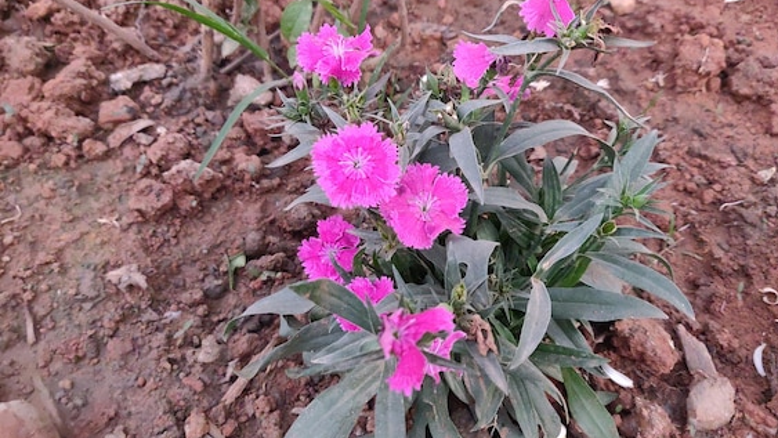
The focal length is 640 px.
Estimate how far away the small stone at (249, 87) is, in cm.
50.4
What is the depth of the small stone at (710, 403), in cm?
35.4
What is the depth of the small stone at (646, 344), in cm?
36.4
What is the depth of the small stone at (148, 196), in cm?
42.3
